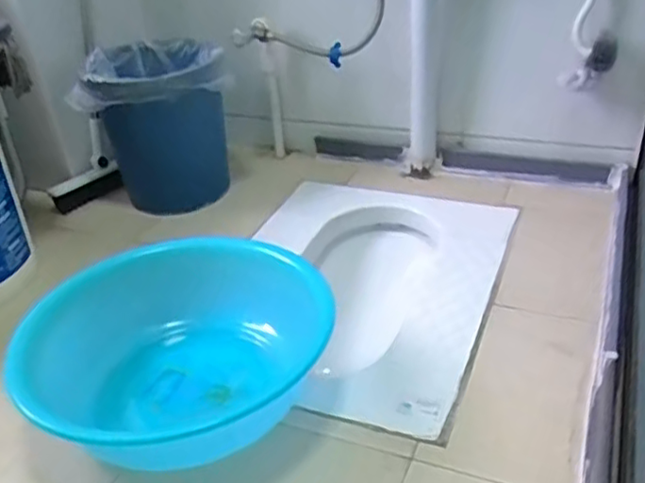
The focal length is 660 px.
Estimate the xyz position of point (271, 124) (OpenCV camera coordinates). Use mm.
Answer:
(-107, -244, 1362)

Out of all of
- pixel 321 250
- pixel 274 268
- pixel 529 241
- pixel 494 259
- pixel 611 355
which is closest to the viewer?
pixel 611 355

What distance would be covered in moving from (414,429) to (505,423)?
0.103 meters

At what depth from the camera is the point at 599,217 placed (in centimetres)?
111.0

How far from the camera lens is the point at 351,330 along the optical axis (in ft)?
4.306

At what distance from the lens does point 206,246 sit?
0.851m

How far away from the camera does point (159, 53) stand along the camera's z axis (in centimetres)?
124.9

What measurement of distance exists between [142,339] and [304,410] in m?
0.225

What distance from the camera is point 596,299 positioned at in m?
1.120

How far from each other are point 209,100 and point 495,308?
59.0cm

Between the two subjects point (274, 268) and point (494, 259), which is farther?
point (494, 259)

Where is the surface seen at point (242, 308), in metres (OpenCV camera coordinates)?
(-0.106, 0.090, 0.873)

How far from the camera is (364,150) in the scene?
1.322 meters

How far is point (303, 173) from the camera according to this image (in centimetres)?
141.6

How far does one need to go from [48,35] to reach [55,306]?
60.8 centimetres

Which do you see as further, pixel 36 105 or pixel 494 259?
pixel 36 105

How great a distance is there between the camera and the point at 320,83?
1.240 meters

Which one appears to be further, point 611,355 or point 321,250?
point 321,250

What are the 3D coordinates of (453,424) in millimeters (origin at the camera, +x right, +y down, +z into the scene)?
(150, 210, 753)

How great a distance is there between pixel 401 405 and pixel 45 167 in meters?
0.845

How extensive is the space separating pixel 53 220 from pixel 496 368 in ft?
2.891

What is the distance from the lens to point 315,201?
49.00 inches

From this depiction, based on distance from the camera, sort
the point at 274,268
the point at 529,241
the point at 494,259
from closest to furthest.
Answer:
the point at 274,268, the point at 494,259, the point at 529,241
